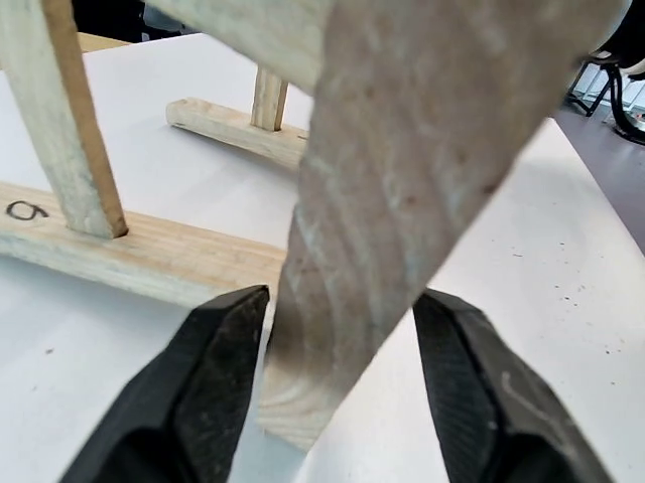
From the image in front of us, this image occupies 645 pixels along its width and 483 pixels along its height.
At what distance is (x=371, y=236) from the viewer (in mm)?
66

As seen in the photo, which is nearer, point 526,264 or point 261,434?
point 261,434

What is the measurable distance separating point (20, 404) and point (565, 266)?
0.312m

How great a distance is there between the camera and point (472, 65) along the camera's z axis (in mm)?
52

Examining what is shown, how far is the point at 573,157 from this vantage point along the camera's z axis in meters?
0.376

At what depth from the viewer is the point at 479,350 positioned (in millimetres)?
61

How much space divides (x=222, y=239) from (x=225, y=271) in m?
0.025

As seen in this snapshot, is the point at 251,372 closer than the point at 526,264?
Yes

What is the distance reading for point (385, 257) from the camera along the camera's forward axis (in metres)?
0.066

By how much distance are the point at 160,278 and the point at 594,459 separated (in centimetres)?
13.7

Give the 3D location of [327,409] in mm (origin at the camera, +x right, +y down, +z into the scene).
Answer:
(-2, 45, 95)

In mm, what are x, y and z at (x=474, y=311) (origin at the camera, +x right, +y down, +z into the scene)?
(33, 11, 70)

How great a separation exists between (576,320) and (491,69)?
0.634 ft

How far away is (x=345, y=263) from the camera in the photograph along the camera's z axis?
70 millimetres

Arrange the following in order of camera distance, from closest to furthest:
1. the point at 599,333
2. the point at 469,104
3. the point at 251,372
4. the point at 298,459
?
1. the point at 469,104
2. the point at 251,372
3. the point at 298,459
4. the point at 599,333

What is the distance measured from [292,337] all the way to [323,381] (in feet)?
0.055

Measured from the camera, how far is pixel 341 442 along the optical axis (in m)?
0.118

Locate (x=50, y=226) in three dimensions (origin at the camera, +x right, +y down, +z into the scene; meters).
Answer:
(-0.126, -0.017, 0.137)

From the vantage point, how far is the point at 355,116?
0.200ft

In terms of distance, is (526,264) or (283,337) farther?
(526,264)

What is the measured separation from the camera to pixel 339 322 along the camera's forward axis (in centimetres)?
7.7

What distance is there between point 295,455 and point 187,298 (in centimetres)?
7.3

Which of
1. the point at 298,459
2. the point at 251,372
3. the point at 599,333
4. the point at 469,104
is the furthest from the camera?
the point at 599,333
